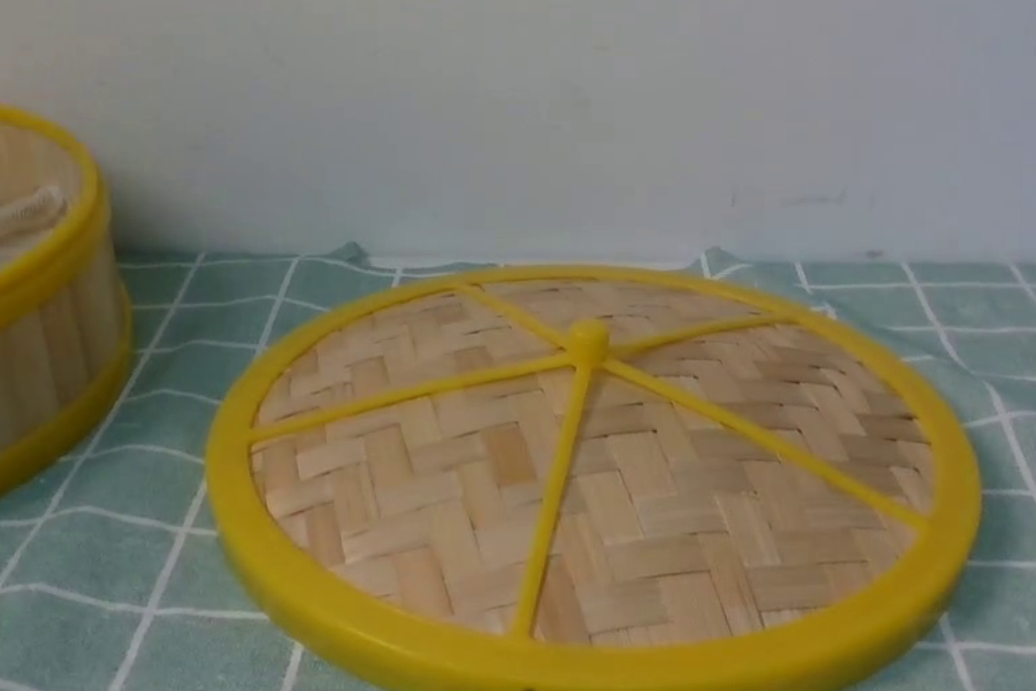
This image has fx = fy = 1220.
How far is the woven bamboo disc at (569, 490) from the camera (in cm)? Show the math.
Actual span ≈ 24.4 cm
Opposite edges: (211, 443), (969, 543)
Span in the image = √((969 − 211)² + (543 − 443)²) = 765 px
Depth = focal length × actual span / span in the image = 1220 × 24.4 / 765 = 38.9 cm
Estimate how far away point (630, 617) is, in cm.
33.5
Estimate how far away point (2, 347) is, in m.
0.411
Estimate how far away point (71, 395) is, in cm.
44.8
